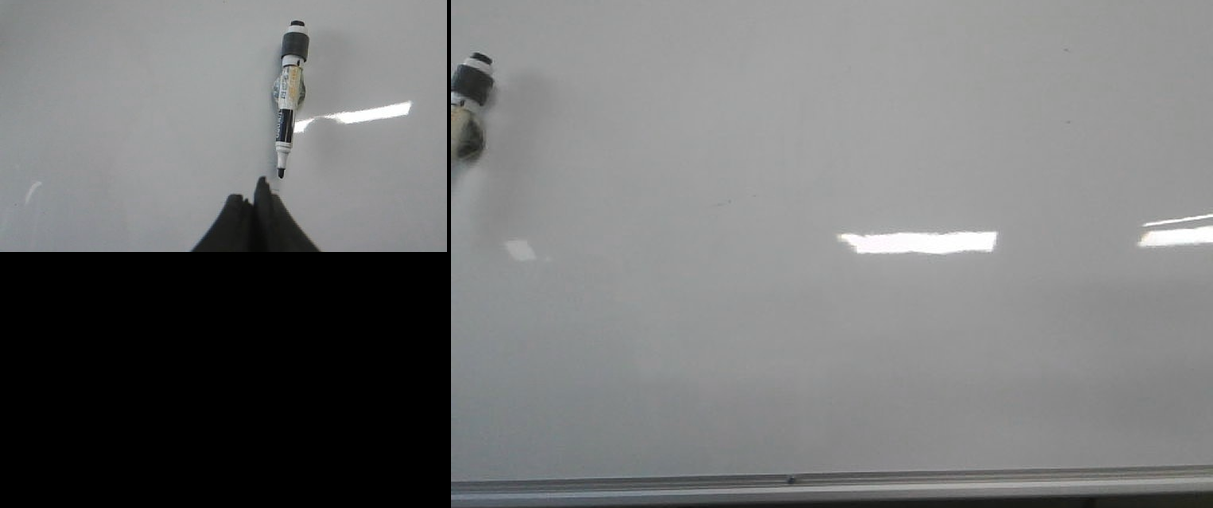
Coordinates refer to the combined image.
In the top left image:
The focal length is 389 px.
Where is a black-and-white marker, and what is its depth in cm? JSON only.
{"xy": [288, 95], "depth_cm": 33.7}
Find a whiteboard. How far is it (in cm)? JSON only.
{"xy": [120, 79], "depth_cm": 36.8}
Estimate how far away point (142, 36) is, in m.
0.372
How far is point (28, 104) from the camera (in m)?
0.367
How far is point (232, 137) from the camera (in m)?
0.361
